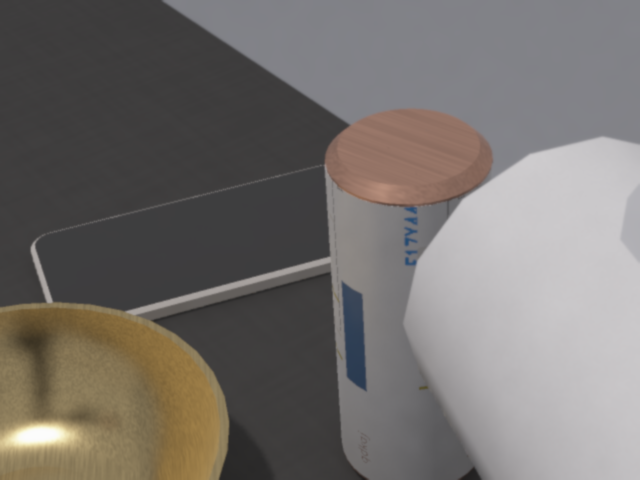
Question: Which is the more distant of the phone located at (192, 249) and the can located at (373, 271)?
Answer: The phone.

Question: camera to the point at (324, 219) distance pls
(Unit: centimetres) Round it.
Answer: Approximately 60 centimetres.

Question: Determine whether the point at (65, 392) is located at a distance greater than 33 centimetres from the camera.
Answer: Yes.

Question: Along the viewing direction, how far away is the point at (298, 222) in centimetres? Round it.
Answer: Approximately 60 centimetres.

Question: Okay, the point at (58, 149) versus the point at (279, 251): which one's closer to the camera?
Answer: The point at (279, 251).

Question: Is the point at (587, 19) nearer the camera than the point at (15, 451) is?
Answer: No.

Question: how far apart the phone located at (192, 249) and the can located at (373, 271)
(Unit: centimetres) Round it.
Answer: Approximately 19 centimetres.

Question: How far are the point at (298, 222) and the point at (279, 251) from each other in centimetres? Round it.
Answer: Approximately 2 centimetres.

